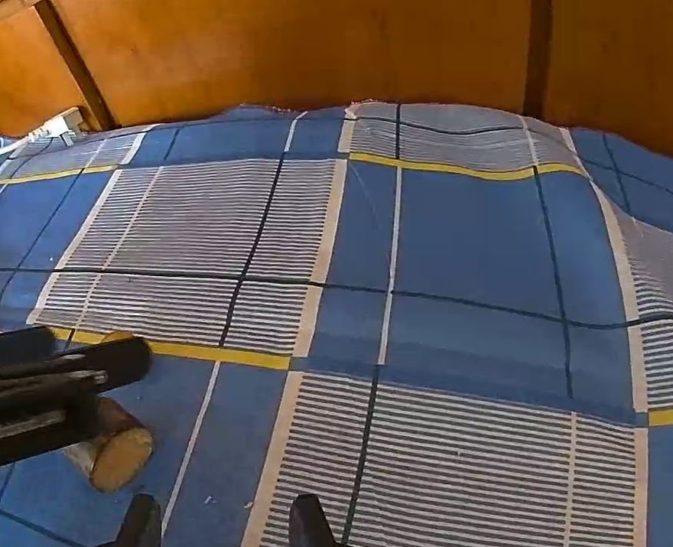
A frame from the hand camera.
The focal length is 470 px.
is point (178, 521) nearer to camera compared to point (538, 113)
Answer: Yes.
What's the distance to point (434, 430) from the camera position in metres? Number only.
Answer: 0.192
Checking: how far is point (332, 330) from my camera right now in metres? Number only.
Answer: 0.228
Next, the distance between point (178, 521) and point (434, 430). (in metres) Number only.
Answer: 0.117
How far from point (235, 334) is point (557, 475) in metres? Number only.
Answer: 0.168
